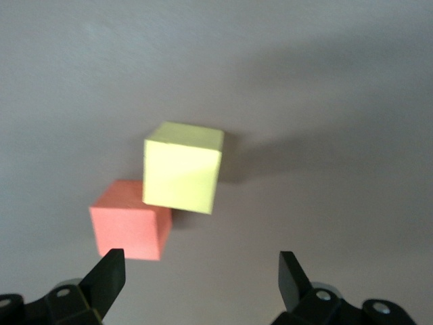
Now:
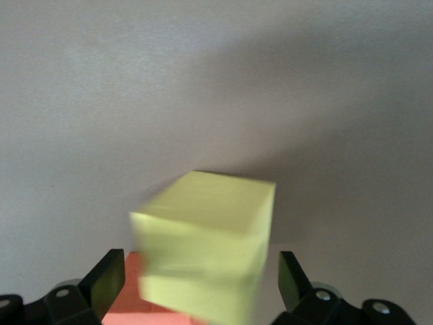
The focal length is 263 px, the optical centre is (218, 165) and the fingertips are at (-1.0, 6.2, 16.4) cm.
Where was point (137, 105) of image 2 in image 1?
[132, 70]
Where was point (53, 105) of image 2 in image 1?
[70, 63]
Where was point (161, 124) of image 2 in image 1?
[148, 86]
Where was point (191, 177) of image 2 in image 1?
[168, 124]
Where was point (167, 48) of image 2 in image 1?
[157, 33]
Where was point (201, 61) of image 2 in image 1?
[179, 46]
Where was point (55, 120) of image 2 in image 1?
[72, 74]
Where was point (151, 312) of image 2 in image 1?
[129, 208]
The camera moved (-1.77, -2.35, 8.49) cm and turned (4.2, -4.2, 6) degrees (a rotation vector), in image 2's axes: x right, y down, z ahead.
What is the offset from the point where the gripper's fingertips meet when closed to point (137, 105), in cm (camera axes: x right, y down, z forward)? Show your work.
Same point in image 1: (132, 70)
Lens distortion: small
Without the rotation = (132, 70) rotated by (-4.2, 4.2, -6) degrees = (146, 101)
Shift in x = 146 - 137 = 9 px, too small to triangulate
Depth by eye: about 17.3 cm
Right of the camera = (x - centre x) * depth / focal length = (137 - 218) * 17.3 / 263 = -5.3 cm
Down from the camera = (y - centre y) * depth / focal length = (105 - 165) * 17.3 / 263 = -3.9 cm
From the fingertips = (right, down, depth) - fingertips = (-5.3, -3.9, 17.3) - (-1.0, 6.2, 16.4) = (-4.3, -10.1, 0.9) cm
Between the fingers? no
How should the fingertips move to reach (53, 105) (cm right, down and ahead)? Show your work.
Same point in image 1: (70, 63)
Lens distortion: small
Without the rotation = (70, 63) rotated by (-4.2, 4.2, -6) degrees = (89, 102)
Shift in x = 89 - 53 = 36 px
Pixels from centre = 89 - 218 = -129 px
Depth = (focal length * move right - pixels from centre * move ahead) / shift = (263 * (-1.77) - (-129) * 8.49) / 36 = (-465.51 - (-1095.21)) / 36 = 629.7 / 36 = 17.5 cm
Right of the camera: about -11.1 cm
Down from the camera: about -4.1 cm
From the fingertips = (right, down, depth) - fingertips = (-11.1, -4.1, 17.5) - (-1.0, 6.2, 16.4) = (-10.1, -10.3, 1.1) cm
Between the fingers? no
